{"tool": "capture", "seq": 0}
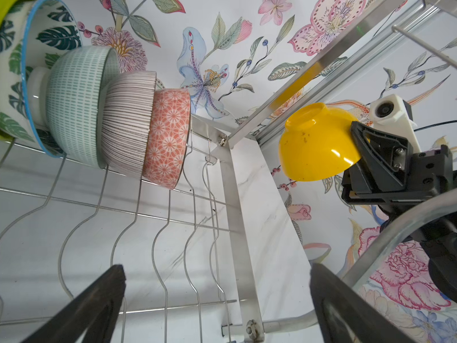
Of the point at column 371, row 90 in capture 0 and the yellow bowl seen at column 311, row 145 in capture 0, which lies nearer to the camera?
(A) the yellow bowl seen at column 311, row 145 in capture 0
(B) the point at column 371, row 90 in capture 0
(A) the yellow bowl seen at column 311, row 145 in capture 0

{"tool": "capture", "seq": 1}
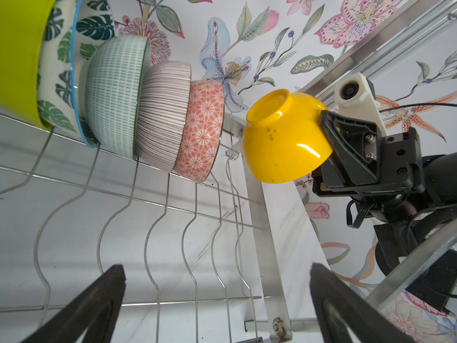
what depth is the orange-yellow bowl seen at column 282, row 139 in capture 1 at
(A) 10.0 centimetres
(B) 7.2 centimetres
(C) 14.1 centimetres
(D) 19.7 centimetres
(D) 19.7 centimetres

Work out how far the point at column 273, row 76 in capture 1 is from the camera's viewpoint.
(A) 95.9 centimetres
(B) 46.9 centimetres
(B) 46.9 centimetres

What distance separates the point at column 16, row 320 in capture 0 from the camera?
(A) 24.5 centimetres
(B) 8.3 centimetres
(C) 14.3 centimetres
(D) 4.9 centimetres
(C) 14.3 centimetres

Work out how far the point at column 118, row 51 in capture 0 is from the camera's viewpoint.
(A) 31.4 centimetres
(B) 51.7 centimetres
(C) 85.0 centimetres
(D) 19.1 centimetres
(A) 31.4 centimetres

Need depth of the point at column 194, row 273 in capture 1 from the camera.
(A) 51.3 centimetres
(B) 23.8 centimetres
(B) 23.8 centimetres

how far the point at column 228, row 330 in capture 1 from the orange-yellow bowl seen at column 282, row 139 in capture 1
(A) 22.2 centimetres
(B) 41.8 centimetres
(A) 22.2 centimetres

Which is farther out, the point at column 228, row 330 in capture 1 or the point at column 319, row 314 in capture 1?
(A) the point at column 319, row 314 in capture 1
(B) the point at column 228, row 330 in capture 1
(B) the point at column 228, row 330 in capture 1

